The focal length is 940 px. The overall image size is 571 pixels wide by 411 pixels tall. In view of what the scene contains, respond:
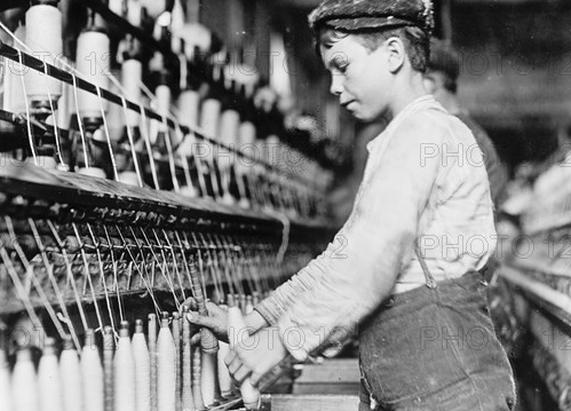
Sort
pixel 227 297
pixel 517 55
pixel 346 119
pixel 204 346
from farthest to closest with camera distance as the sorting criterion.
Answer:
pixel 346 119 > pixel 517 55 > pixel 227 297 > pixel 204 346

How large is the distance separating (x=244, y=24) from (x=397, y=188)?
4820 millimetres

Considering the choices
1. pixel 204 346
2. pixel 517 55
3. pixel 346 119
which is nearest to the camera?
pixel 204 346

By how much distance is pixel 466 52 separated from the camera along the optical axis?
8438 millimetres

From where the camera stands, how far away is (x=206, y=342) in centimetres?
225

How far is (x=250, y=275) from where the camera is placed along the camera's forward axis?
12.5 ft

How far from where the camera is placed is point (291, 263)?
16.8ft

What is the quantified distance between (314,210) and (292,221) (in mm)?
1800

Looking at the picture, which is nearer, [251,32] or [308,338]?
[308,338]

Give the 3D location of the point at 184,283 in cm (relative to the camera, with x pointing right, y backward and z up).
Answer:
(-31, -287, -24)

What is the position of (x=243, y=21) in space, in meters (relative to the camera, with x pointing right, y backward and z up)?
(-0.29, -6.37, 1.25)

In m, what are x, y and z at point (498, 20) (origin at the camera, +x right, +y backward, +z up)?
(1.65, -7.23, 1.44)

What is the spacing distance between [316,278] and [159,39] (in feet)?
7.89

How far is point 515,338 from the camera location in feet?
18.5

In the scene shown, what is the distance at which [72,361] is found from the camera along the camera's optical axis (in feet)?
6.01

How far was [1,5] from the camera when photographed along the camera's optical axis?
2900mm

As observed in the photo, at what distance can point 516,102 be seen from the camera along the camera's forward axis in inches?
444

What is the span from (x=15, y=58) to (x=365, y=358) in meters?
1.04

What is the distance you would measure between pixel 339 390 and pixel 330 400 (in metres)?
0.56

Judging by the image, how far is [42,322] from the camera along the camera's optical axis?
7.22 feet

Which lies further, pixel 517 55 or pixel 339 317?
pixel 517 55

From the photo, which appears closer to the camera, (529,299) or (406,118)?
(406,118)

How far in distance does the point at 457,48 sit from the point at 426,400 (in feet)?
22.5
